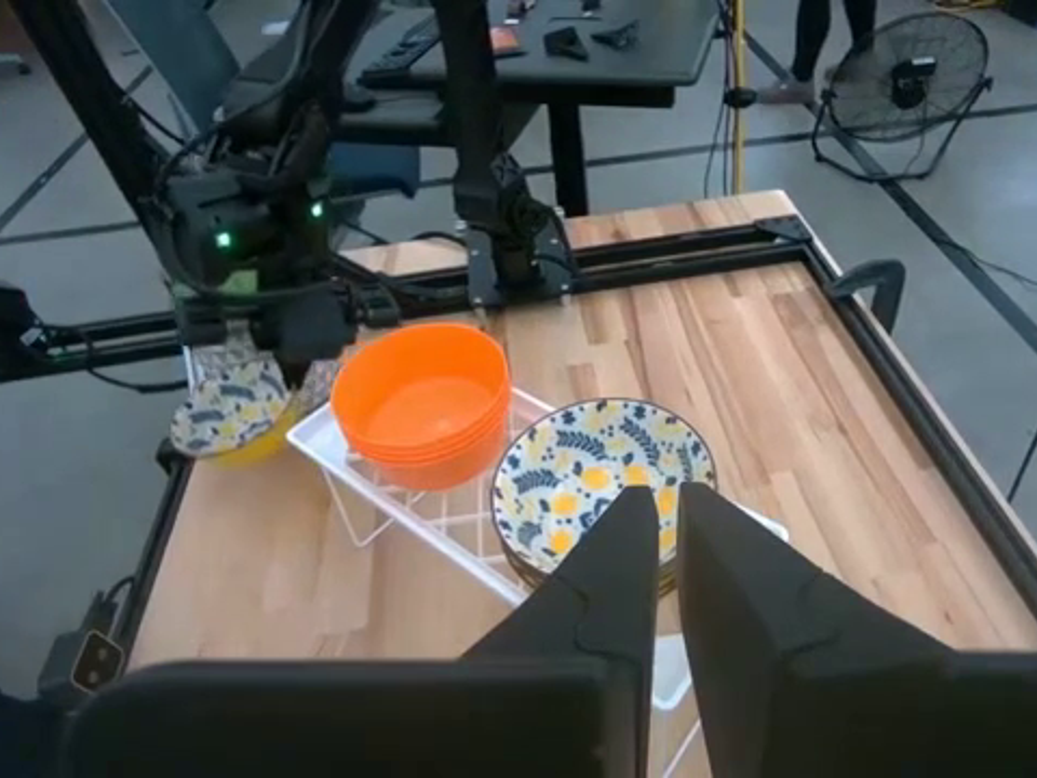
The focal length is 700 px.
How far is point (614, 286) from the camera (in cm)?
88.8
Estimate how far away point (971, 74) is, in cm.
260.6
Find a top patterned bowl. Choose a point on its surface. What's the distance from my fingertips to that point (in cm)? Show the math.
Where the fingertips would meet: at (668, 513), depth ≈ 10.9 cm
Top patterned bowl: at (603, 446), depth ≈ 43.2 cm
Forward = object depth - fingertip depth = 43.2 - 10.9 = 32.3 cm
Right of the fingertips ≈ -0.8 cm
Down from the fingertips ≈ 1.4 cm
Total distance = sqrt(forward^2 + right^2 + down^2) = sqrt(32.3^2 + (-0.8)^2 + 1.4^2) = 32.3 cm
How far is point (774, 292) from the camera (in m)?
0.861
